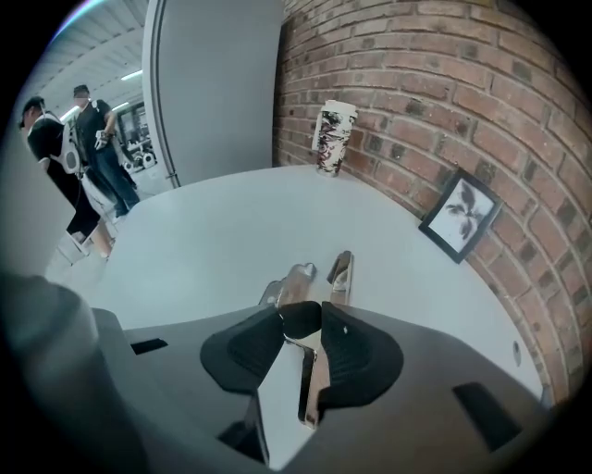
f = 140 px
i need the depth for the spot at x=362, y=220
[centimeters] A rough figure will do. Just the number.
24

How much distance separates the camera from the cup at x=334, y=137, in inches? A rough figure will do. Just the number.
11

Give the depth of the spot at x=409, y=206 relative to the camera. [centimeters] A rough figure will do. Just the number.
29

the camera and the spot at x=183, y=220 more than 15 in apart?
No.

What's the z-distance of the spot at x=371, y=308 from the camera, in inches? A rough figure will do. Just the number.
5

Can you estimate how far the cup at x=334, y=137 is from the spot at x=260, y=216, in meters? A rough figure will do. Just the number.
0.25

